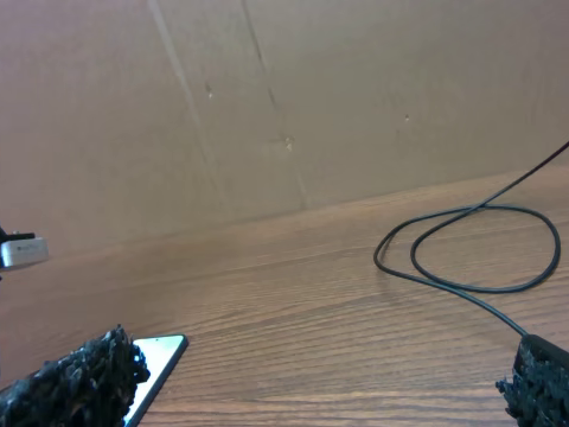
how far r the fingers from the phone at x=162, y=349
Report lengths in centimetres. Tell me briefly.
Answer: The fingertips are 37.4 centimeters from the phone at x=162, y=349.
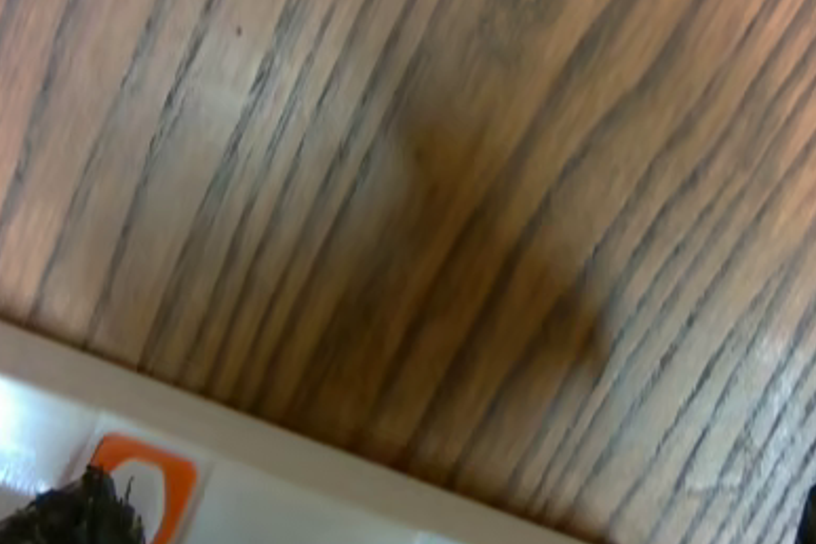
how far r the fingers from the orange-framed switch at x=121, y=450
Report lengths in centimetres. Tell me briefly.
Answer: The fingertips are 5.5 centimeters from the orange-framed switch at x=121, y=450.
